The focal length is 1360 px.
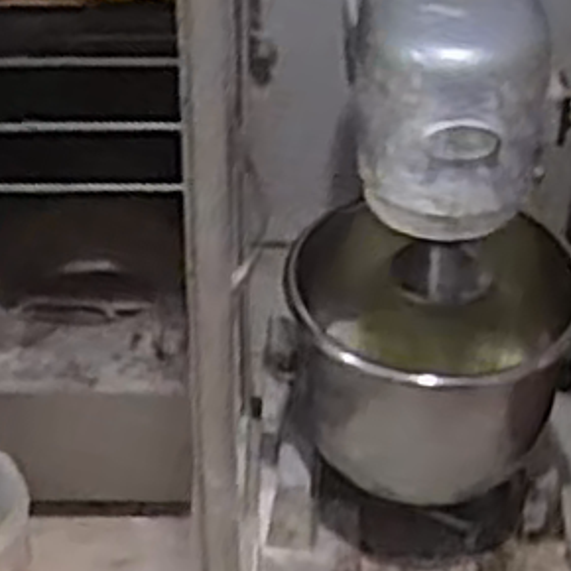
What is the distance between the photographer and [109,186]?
1.669 metres

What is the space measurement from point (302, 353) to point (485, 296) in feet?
0.727

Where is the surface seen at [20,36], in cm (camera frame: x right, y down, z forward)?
(-29.2, -27.4, 150.7)

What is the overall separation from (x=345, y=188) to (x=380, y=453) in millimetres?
637

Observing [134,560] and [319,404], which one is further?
[134,560]

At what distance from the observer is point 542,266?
160.3cm

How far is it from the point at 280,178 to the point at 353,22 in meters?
0.793

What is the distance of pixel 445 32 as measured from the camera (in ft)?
4.299

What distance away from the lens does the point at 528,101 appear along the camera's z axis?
132.1 centimetres

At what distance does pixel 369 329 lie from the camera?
1.596 m

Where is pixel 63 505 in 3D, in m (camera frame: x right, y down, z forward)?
(-0.307, 0.305, 1.872)

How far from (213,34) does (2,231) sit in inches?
35.29

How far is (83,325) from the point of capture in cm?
189.1

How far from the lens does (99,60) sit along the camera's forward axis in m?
1.546

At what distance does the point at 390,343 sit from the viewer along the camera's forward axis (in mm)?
1589

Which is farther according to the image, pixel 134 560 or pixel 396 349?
pixel 134 560

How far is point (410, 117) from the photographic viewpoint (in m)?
1.301

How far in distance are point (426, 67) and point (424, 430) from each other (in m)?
0.489

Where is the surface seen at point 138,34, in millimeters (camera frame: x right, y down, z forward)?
(-164, -279, 1526)

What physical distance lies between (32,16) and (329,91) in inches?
28.30
